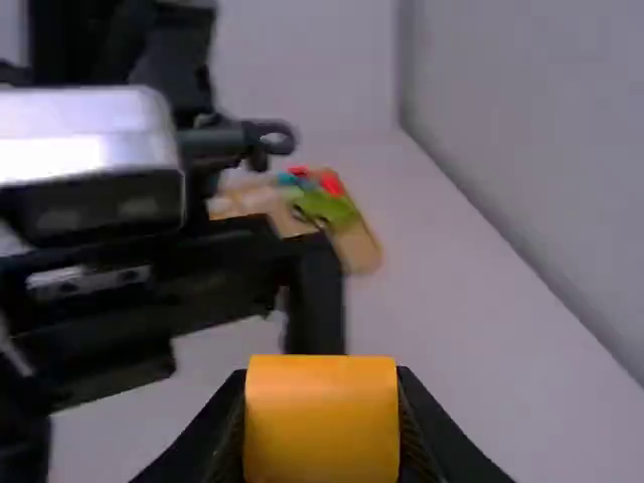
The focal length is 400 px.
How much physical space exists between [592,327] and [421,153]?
0.42 m

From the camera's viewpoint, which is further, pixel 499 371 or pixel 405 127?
pixel 405 127

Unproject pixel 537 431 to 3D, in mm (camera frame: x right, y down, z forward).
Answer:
(193, 166, 352)

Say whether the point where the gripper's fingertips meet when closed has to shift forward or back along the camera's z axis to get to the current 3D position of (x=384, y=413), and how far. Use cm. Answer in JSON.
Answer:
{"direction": "back", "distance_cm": 1.8}

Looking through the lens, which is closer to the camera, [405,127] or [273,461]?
[273,461]

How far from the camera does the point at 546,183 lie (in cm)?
47.5

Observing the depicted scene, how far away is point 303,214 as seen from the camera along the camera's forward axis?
0.60 meters

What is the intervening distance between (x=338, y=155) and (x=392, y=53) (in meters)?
0.21

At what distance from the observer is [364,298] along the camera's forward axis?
491 millimetres

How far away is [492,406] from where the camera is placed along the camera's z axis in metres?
0.37

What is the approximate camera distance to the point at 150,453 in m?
0.37

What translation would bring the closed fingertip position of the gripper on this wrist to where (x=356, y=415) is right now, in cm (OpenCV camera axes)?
(0.6, -0.2, -1.8)

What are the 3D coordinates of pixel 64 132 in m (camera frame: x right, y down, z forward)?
(-0.055, -0.024, 0.084)

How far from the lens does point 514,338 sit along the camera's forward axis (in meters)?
0.43

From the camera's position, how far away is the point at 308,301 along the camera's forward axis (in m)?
0.14

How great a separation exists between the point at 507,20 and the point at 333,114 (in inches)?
14.75

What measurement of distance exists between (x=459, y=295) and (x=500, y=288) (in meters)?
0.05

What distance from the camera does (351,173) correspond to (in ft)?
2.36

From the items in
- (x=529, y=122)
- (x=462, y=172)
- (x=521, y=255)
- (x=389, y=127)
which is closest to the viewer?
(x=529, y=122)

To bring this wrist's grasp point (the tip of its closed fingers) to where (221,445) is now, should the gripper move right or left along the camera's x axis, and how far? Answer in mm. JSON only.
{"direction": "left", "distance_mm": 17}

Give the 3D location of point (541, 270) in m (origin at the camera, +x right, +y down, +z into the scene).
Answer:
(0.289, 0.032, 0.519)

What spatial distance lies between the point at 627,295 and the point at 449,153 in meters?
0.38

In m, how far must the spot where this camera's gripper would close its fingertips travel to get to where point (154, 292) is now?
0.08

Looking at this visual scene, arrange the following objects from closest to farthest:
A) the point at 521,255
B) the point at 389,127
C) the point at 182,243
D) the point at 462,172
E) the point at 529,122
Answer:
the point at 182,243 → the point at 529,122 → the point at 521,255 → the point at 462,172 → the point at 389,127

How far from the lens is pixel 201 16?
0.16m

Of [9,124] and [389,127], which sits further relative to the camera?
[389,127]
